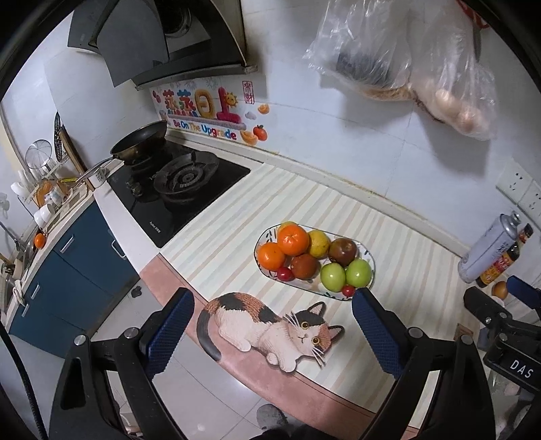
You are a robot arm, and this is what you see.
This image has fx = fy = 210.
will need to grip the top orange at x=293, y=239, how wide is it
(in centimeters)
6.6

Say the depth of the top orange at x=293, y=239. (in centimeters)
40.8

